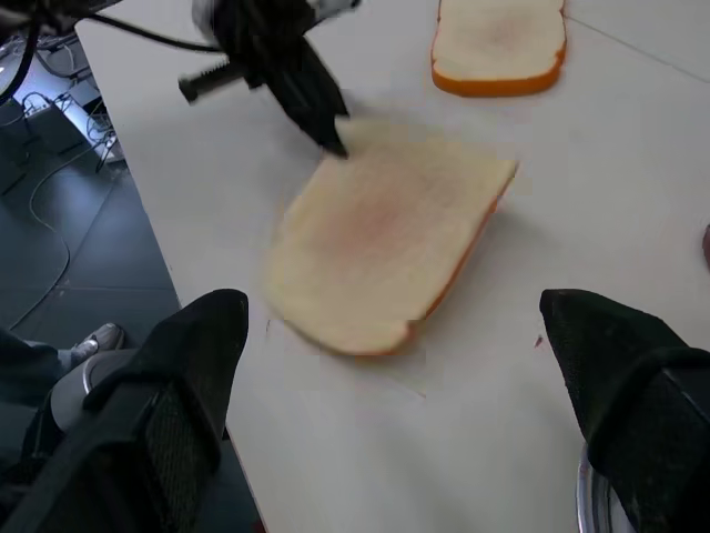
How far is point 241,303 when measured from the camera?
0.10 metres

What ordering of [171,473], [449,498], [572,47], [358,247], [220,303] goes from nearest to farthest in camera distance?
[171,473], [220,303], [449,498], [358,247], [572,47]

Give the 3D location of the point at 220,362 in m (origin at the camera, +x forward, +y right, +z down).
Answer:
(0.083, -0.024, 0.018)

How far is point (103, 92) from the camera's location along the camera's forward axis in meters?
0.47

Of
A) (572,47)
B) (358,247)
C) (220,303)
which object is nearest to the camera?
(220,303)

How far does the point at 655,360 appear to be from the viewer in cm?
6.4

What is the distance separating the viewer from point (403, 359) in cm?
24.5

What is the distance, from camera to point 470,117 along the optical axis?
0.34 meters

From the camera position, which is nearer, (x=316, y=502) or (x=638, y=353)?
(x=638, y=353)

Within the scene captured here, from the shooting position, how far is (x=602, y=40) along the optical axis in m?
0.36

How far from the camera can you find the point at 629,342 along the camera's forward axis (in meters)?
0.07

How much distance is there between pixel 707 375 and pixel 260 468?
217 millimetres

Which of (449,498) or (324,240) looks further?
(324,240)

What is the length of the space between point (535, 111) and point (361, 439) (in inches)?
10.52

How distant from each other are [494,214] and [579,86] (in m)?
0.15

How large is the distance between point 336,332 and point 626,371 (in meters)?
0.20

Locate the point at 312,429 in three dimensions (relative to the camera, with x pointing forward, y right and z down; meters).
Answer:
(0.236, -0.020, 0.088)

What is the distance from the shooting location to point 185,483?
0.07 meters

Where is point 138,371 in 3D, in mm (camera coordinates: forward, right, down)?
(64, -31, 15)

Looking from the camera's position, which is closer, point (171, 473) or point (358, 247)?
point (171, 473)

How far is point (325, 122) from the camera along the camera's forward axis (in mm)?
302

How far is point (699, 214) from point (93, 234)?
1622 mm

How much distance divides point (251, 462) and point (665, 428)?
0.21m
